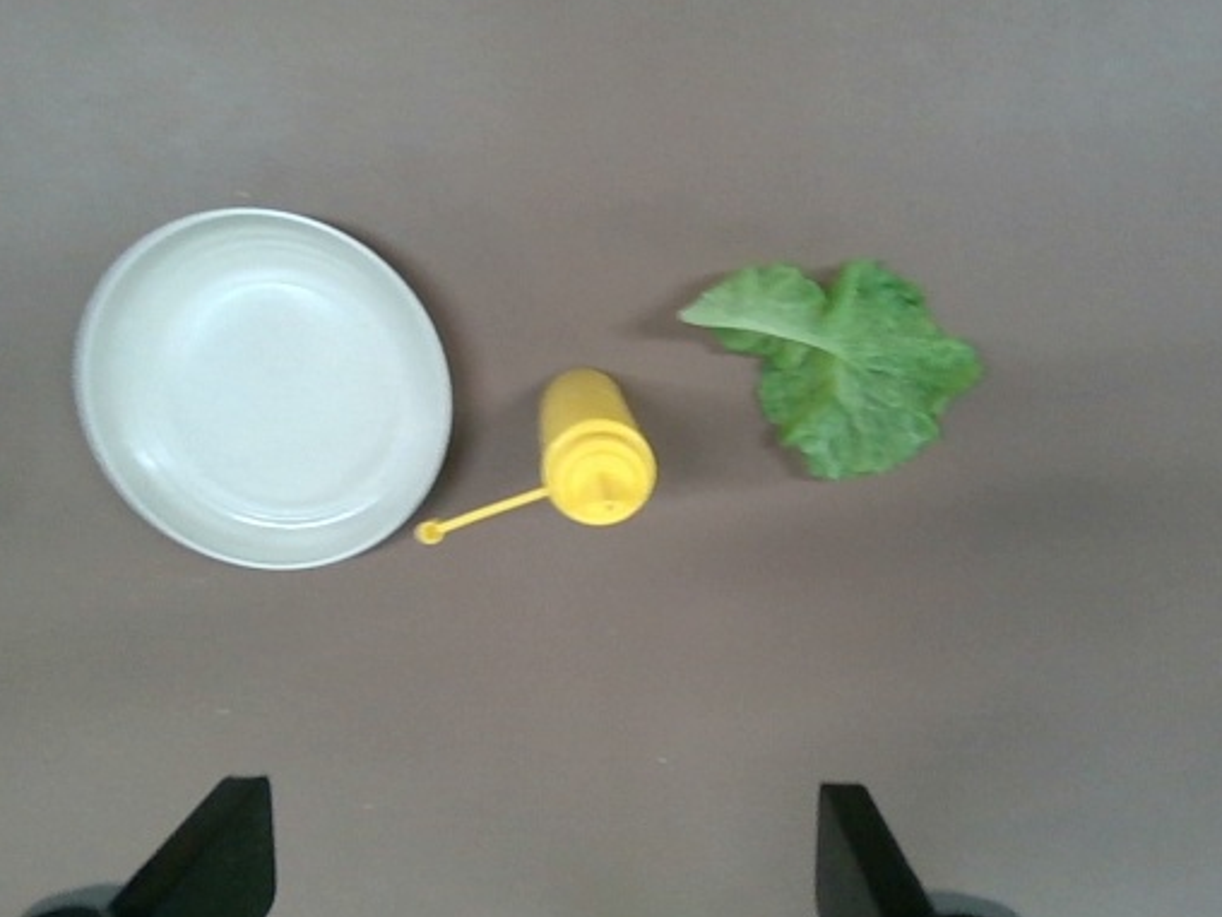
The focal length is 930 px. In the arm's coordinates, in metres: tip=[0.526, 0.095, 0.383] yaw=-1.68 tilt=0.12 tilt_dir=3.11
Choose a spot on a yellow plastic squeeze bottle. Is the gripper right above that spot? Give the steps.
Yellow plastic squeeze bottle: at (595, 451)
Where the gripper would land: (577, 479)
Offset right in the picture ≈ 0.008 m
Offset up in the picture ≈ 0.011 m
Picture right, in the arm's axes = (cos(yaw), sin(yaw)) = (cos(-1.68), sin(-1.68)) = (-0.109, -0.994)
Picture up, in the arm's axes = (-sin(yaw), cos(yaw)) = (0.994, -0.109)
Move = offset right · picture right + offset up · picture up = 0.008 · (-0.109, -0.994) + 0.011 · (0.994, -0.109) = (0.010, -0.009) m
Target = tip + move = (0.526, 0.095) + (0.010, -0.009) = (0.536, 0.086) m
Length of the move = √(0.010² + (-0.009)²) = 0.013 m
Lined up (within 0.02 m)? 0.013 < 0.02, so yes
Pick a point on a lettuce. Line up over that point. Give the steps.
Lettuce: at (862, 376)
Where the gripper would land: (577, 479)
Offset right in the picture ≈ 0.156 m
Offset up in the picture ≈ 0.022 m
Picture right, in the arm's axes = (cos(yaw), sin(yaw)) = (cos(-1.68), sin(-1.68)) = (-0.109, -0.994)
Picture up, in the arm's axes = (-sin(yaw), cos(yaw)) = (0.994, -0.109)
Move = offset right · picture right + offset up · picture up = 0.156 · (-0.109, -0.994) + 0.022 · (0.994, -0.109) = (0.005, -0.157) m
Target = tip + move = (0.526, 0.095) + (0.005, -0.157) = (0.531, -0.062) m
Length of the move = √(0.005² + (-0.157)²) = 0.157 m
Already lined up (within 0.02 m)? 0.157 ≥ 0.02, so no
